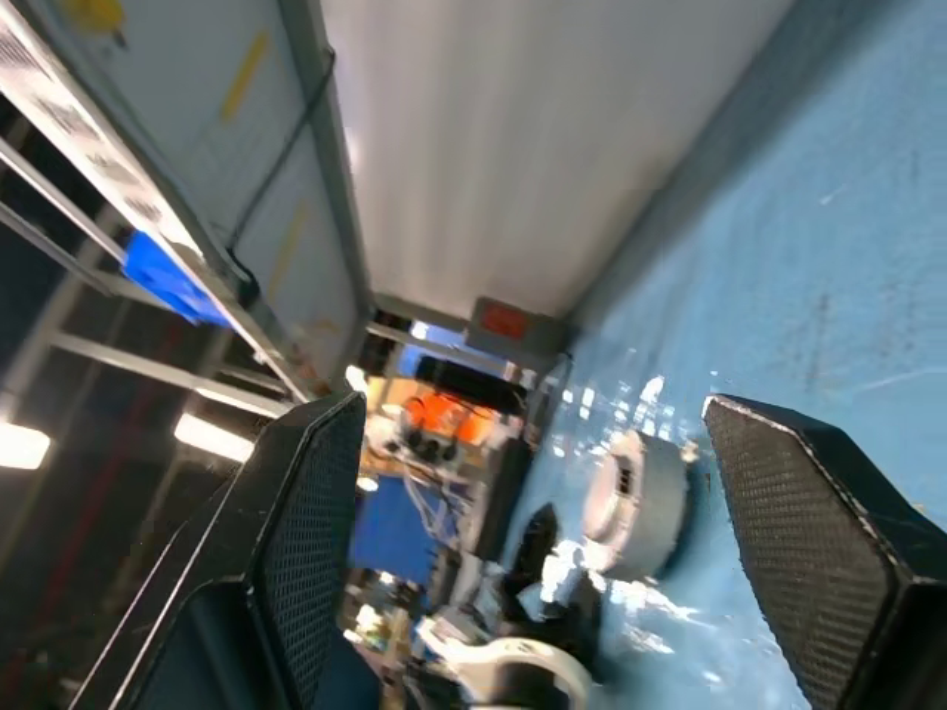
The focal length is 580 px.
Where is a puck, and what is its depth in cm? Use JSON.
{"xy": [641, 497], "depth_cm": 33.1}
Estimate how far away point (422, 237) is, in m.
0.94
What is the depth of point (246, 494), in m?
0.07
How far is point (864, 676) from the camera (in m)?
0.06
